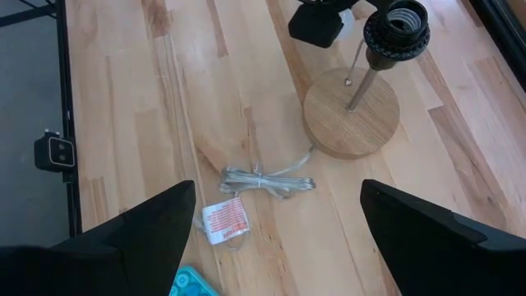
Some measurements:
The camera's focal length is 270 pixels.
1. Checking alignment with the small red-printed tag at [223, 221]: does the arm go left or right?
left
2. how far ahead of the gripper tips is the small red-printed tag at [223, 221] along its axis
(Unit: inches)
8.8
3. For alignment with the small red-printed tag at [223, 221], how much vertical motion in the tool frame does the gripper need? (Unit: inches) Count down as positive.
+6.9
